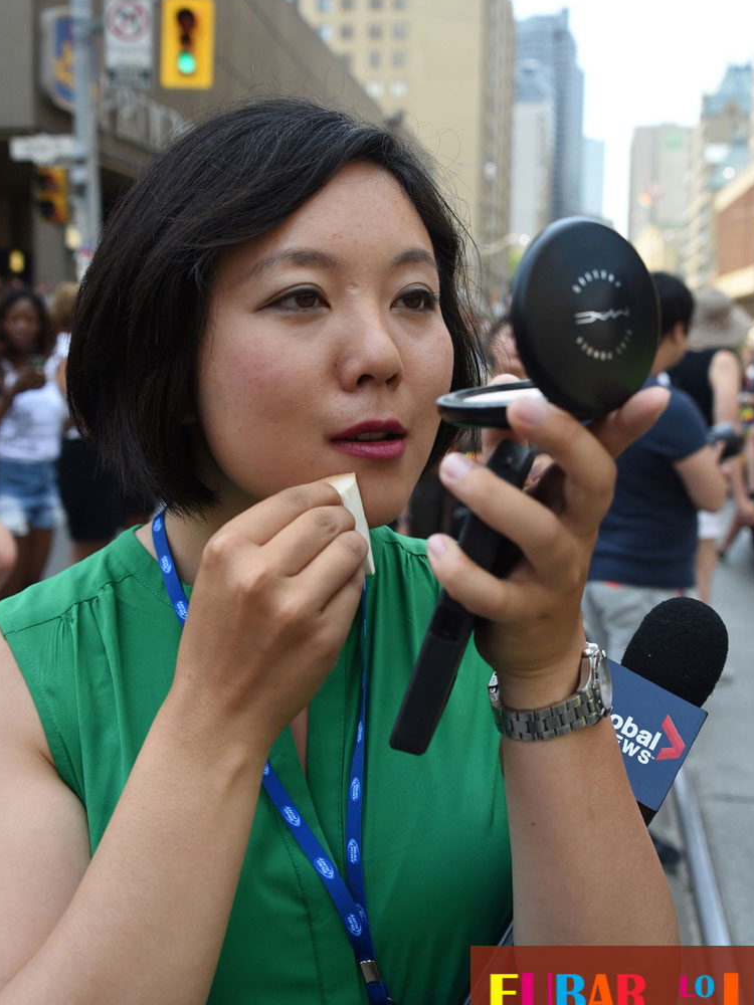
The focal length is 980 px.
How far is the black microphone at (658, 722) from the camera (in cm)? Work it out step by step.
Edge pixels: (718, 615), (638, 806)
True span across the view ≈ 27.4 cm
Span in pixels = √((718 - 638)² + (806 - 615)²) = 207 px
Depth = focal length · true span / span in pixels = 980 · 27.4 / 207 = 129.7 cm
